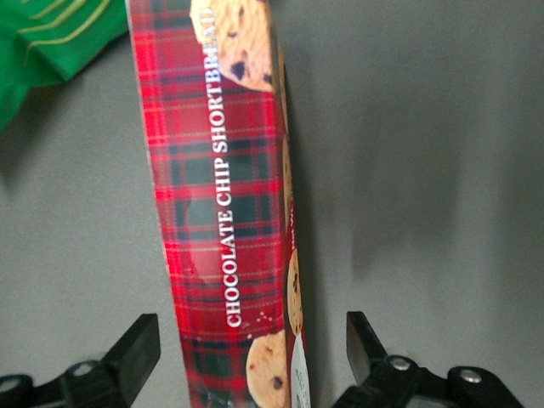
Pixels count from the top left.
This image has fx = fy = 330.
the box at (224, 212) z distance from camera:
9.8 cm
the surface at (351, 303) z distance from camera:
19.1 cm
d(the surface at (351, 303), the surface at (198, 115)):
14.3 cm
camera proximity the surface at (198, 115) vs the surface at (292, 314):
the surface at (198, 115)
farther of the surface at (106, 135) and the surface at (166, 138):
the surface at (106, 135)
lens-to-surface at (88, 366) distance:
10.5 cm
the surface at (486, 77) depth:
16.8 cm
